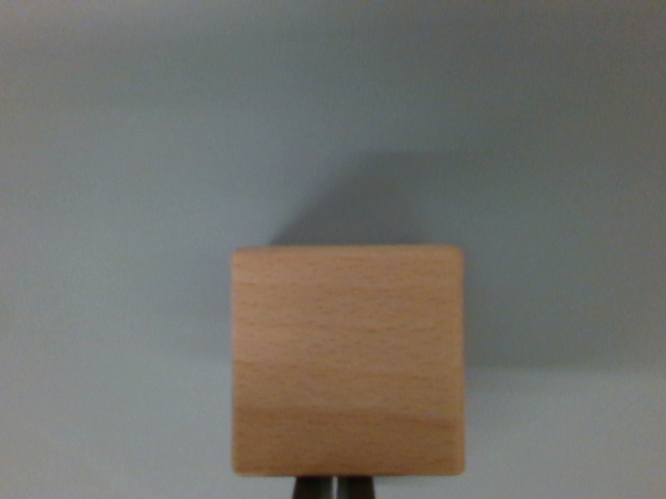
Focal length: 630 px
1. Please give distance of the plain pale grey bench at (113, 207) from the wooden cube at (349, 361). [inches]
3.1in
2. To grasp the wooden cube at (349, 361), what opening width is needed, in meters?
0.042m
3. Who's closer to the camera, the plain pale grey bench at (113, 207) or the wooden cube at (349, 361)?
the wooden cube
